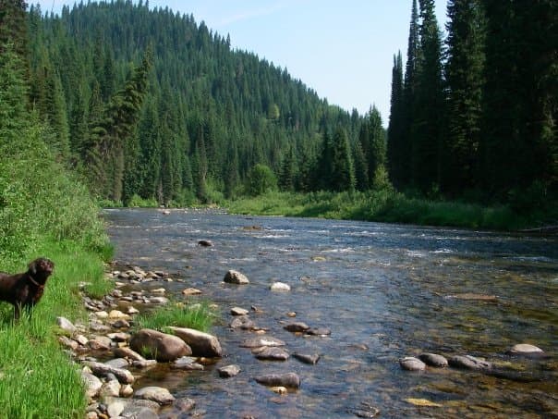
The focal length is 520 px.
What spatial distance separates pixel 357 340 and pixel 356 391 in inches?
99.5

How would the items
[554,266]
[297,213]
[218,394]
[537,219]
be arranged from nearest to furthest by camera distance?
[218,394] → [554,266] → [537,219] → [297,213]

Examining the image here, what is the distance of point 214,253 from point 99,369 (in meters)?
15.2

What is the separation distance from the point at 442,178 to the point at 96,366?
51644 mm

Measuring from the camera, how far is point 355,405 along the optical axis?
6.36 m

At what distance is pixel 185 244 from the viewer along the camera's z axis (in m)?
25.7

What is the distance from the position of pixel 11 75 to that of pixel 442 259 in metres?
24.5

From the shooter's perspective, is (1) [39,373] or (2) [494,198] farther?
(2) [494,198]

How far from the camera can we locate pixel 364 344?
912 centimetres

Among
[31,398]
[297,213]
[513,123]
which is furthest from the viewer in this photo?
[297,213]

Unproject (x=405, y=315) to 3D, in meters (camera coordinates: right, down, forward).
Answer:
(2.75, 2.31, 11.28)

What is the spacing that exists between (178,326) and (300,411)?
11.3ft

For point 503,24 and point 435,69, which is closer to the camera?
point 503,24

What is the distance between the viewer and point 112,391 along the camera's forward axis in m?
6.16

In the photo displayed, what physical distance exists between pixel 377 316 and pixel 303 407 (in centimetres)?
527

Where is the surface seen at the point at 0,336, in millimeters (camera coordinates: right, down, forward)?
(-3253, 1478, 6051)

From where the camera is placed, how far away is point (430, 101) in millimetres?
60281

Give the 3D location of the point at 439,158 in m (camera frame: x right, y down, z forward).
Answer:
(16.94, -5.37, 54.75)

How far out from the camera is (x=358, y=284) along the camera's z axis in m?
15.3

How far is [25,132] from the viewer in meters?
18.6

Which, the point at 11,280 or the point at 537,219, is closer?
the point at 11,280

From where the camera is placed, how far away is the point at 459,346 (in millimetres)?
9008

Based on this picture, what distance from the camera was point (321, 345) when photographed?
29.6 feet
